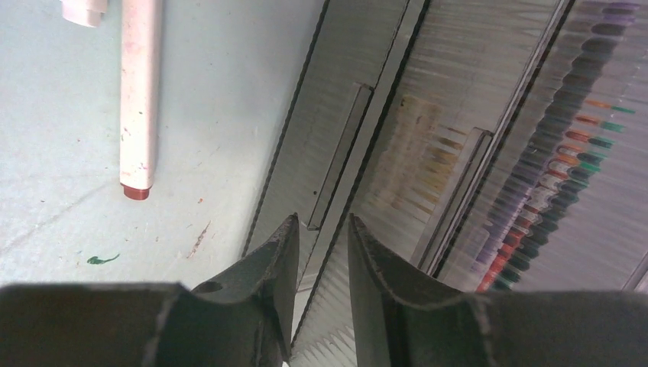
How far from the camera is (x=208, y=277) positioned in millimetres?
200

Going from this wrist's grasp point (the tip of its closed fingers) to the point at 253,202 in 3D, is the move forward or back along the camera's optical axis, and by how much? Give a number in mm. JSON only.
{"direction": "forward", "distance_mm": 48}

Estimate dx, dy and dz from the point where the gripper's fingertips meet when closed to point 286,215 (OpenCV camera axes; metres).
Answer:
(-0.019, -0.001, 0.020)

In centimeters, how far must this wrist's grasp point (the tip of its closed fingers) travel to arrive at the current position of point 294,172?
3.3

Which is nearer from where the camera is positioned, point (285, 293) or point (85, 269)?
point (285, 293)

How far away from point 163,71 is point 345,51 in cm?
7.9

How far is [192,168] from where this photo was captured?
0.163m

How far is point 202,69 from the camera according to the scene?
0.145 m

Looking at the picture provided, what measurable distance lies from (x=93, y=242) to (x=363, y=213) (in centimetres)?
12.2

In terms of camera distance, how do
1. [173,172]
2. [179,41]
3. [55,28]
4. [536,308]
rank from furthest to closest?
[173,172]
[179,41]
[55,28]
[536,308]

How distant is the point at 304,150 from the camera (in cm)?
16.5

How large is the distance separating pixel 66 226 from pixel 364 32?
0.500 ft

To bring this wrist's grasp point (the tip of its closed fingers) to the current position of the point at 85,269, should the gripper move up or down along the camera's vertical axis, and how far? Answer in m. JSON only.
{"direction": "down", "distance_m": 0.022}

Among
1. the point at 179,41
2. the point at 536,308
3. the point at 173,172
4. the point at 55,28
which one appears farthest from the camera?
the point at 173,172

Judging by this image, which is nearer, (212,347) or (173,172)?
(212,347)

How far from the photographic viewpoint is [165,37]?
0.131 metres

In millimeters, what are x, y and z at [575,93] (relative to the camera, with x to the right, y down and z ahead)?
(75, -27, 99)

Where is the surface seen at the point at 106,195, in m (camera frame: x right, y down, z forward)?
(-0.096, 0.005, 0.142)

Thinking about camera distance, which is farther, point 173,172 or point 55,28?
point 173,172

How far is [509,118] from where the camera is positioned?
0.110 meters

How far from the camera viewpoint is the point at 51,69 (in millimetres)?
113

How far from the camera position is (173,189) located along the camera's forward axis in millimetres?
160

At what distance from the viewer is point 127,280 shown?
0.544 ft

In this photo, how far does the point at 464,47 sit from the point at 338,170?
0.235 feet

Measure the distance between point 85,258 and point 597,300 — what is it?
0.179m

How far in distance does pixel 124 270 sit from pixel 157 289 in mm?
157

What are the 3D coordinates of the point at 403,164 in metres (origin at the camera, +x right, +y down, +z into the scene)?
(0.033, -0.008, 0.140)
